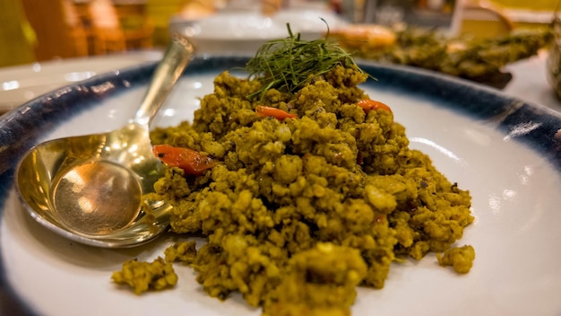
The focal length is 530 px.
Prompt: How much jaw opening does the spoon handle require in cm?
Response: 1.2 centimetres.

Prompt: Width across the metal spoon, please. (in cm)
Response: 5.4 centimetres.

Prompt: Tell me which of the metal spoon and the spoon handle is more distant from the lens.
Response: The spoon handle.

